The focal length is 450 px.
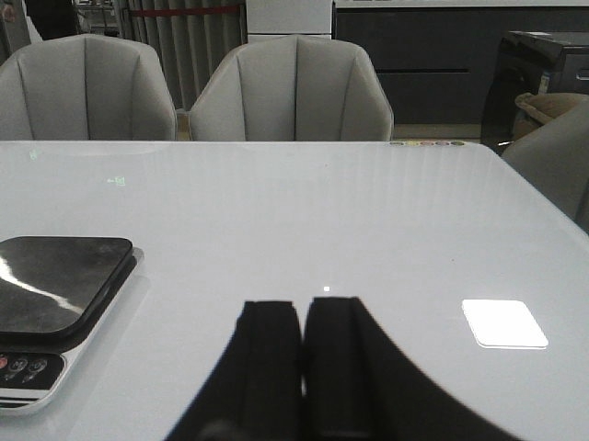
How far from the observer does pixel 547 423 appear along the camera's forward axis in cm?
30.8

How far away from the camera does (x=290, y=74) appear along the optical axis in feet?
3.754

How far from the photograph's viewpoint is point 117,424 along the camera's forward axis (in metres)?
0.305

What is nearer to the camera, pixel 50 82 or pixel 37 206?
pixel 37 206

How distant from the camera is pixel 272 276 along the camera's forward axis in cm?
46.4

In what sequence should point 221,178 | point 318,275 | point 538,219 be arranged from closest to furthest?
point 318,275 < point 538,219 < point 221,178

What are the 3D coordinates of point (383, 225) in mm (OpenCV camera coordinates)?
(114, 20, 562)

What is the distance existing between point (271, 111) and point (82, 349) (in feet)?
2.909

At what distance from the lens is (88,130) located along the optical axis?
118.6cm

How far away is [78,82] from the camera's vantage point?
1156 millimetres

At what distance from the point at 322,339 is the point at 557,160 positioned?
0.761 metres

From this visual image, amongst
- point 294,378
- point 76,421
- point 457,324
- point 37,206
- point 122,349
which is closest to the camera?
point 294,378

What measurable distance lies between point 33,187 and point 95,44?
1.988 ft

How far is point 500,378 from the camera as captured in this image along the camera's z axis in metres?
0.344

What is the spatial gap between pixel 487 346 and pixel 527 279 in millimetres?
121

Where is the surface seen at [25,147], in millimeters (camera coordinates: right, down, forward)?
(-497, -116, 853)

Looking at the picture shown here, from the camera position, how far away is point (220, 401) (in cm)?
7.6

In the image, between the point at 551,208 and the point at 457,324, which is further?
the point at 551,208

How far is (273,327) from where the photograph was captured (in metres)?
0.100

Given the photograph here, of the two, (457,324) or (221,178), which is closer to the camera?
(457,324)

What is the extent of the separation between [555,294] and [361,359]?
1.394ft

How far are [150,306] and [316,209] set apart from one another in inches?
10.26

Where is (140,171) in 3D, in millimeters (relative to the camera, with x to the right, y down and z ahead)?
(-246, -62, 738)
